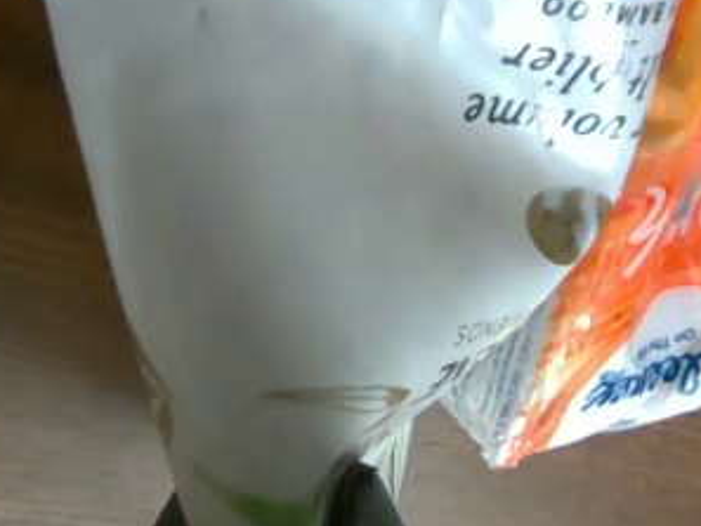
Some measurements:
The spot at pixel (197, 404) lies at roughly 7.7 cm from the camera.
Seen from the camera, the spot at pixel (138, 36) lies at a depth of 6.7 cm.
The estimated depth of the spot at pixel (234, 48) from the camera is 6.7 cm.
Taking depth into account, the spot at pixel (407, 95) and the spot at pixel (423, 189) are 1.0 cm apart.
From where the picture was taken, the spot at pixel (230, 211) is about 7.2 cm away.
